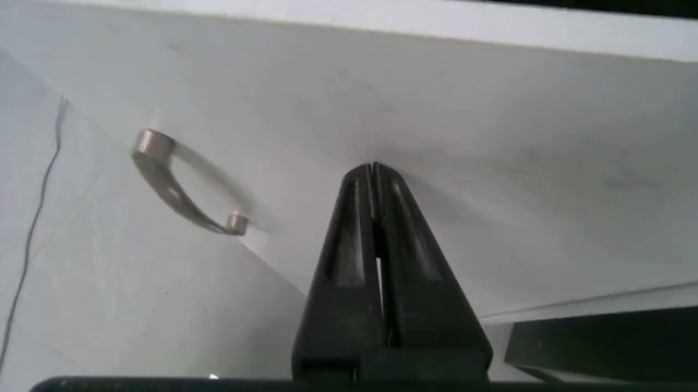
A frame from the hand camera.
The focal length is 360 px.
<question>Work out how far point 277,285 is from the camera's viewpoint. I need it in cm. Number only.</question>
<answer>89.9</answer>
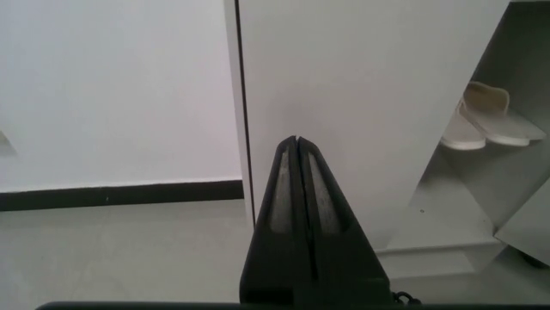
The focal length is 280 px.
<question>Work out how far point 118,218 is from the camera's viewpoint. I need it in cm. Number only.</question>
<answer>72.4</answer>
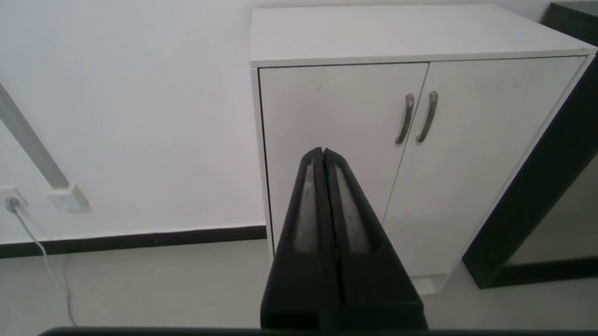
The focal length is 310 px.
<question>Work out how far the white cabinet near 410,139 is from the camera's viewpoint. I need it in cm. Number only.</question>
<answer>51.1</answer>
